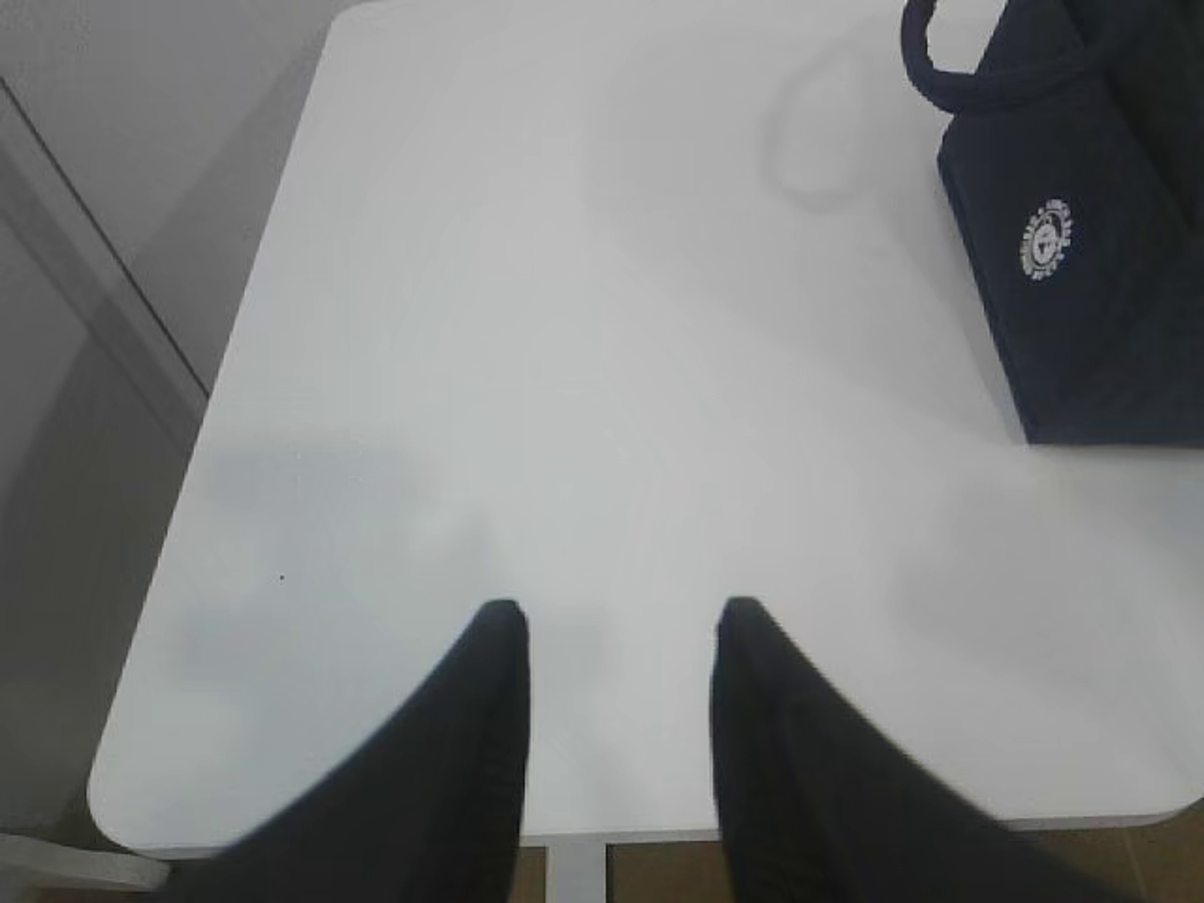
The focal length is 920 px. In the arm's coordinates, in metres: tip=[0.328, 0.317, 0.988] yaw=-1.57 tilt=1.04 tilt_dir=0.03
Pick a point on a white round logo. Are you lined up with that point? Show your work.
White round logo: pixel (1045, 237)
Where the gripper would land if lowered straight down: below the image
Error right in the image ≈ 0.157 m
Error up in the image ≈ 0.230 m
Image right, in the arm's axes = (cos(yaw), sin(yaw)) = (cos(-1.57), sin(-1.57)) = (0.001, -1.000)
Image up, in the arm's axes = (-sin(yaw), cos(yaw)) = (1.000, 0.001)
Move = error right × image right + error up × image up = 0.157 × (0.001, -1.000) + 0.230 × (1.000, 0.001) = (0.230, -0.157) m
New position = tip + move = (0.328, 0.317) + (0.230, -0.157) = (0.558, 0.160) m
Distance to move = √(0.230² + (-0.157)²) = 0.278 m
Lined up (within 0.02 m)? 0.278 ≥ 0.02, so no
